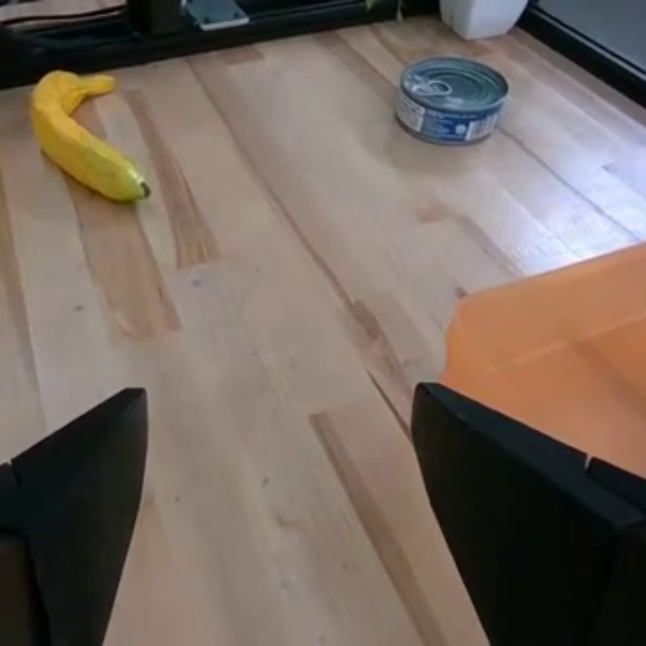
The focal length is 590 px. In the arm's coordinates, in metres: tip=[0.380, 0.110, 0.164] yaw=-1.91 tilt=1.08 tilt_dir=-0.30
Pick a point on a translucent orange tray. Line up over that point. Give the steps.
Translucent orange tray: at (637, 350)
Spot straight below the gripper: (292, 640)
Gap right in the image: about 0.208 m
Gap up in the image: about 0.147 m
Image right, in the arm's axes = (cos(yaw), sin(yaw)) = (cos(-1.91), sin(-1.91)) = (-0.333, -0.943)
Image up, in the arm's axes = (-sin(yaw), cos(yaw)) = (0.943, -0.333)
Move = gap right * image right + gap up * image up = 0.208 * (-0.333, -0.943) + 0.147 * (0.943, -0.333) = (0.069, -0.245) m
Target = tip + move = (0.380, 0.110) + (0.069, -0.245) = (0.449, -0.135) m
Length of the move = sqrt(0.069^2 + (-0.245)^2) = 0.255 m
Already lined up (within 0.02 m)? 0.255 >= 0.02, so no
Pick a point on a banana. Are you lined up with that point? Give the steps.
Banana: at (87, 158)
Spot straight below the gripper: (292, 640)
Gap right in the image: about -0.128 m
Gap up in the image: about 0.303 m
Image right, in the arm's axes = (cos(yaw), sin(yaw)) = (cos(-1.91), sin(-1.91)) = (-0.333, -0.943)
Image up, in the arm's axes = (-sin(yaw), cos(yaw)) = (0.943, -0.333)
Move = gap right * image right + gap up * image up = -0.128 * (-0.333, -0.943) + 0.303 * (0.943, -0.333) = (0.328, 0.020) m
Target = tip + move = (0.380, 0.110) + (0.328, 0.020) = (0.708, 0.130) m
Length of the move = sqrt(0.328^2 + 0.020^2) = 0.329 m
Lined up (within 0.02 m)? 0.329 >= 0.02, so no
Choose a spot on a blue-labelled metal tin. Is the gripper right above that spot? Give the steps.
Blue-labelled metal tin: at (453, 90)
Spot straight below the gripper: (292, 640)
Gap right in the image: about 0.153 m
Gap up in the image: about 0.386 m
Image right, in the arm's axes = (cos(yaw), sin(yaw)) = (cos(-1.91), sin(-1.91)) = (-0.333, -0.943)
Image up, in the arm's axes = (-sin(yaw), cos(yaw)) = (0.943, -0.333)
Move = gap right * image right + gap up * image up = 0.153 * (-0.333, -0.943) + 0.386 * (0.943, -0.333) = (0.313, -0.273) m
Target = tip + move = (0.380, 0.110) + (0.313, -0.273) = (0.693, -0.163) m
Length of the move = sqrt(0.313^2 + (-0.273)^2) = 0.415 m
Lined up (within 0.02 m)? 0.415 >= 0.02, so no
